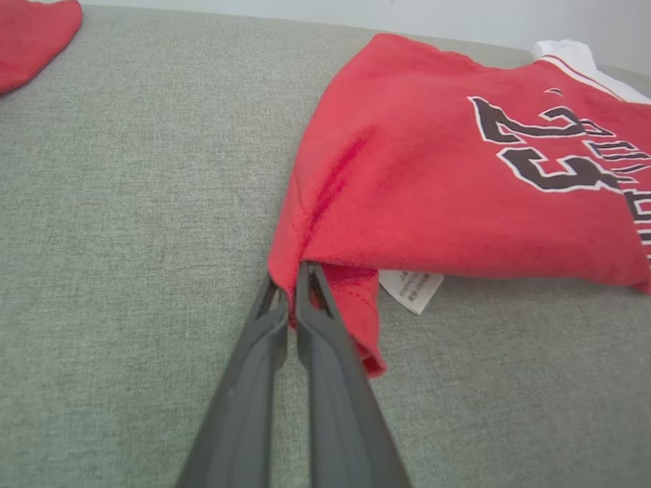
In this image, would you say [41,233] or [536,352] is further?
[536,352]

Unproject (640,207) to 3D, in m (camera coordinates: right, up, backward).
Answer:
(0.173, 0.020, -0.199)

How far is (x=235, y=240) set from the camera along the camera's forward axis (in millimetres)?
145

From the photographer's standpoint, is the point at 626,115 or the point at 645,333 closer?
the point at 645,333

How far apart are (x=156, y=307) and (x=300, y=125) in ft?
0.432

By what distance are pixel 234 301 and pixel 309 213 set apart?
0.152ft

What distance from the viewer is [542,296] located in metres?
0.174

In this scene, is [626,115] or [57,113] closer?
[57,113]

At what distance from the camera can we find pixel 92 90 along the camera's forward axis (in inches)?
7.10

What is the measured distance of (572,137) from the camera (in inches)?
8.56

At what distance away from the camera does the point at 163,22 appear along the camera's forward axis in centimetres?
26.3

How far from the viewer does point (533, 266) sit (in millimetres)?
149

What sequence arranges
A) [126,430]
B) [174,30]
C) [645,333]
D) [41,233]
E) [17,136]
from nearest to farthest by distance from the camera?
[126,430], [41,233], [17,136], [645,333], [174,30]

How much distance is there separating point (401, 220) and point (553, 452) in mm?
105

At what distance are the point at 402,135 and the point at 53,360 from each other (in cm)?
16.3

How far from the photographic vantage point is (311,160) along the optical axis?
0.458 ft

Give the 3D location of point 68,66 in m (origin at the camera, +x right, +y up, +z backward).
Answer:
(-0.161, 0.112, -0.191)

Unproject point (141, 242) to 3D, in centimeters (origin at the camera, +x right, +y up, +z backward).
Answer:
(-7.6, 0.0, -13.3)

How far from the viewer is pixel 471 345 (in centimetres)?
14.8

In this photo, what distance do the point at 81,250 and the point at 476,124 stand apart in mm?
211

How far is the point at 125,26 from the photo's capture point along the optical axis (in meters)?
0.244

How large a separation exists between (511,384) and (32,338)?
0.179m

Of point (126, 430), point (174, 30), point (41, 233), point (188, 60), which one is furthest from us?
point (174, 30)
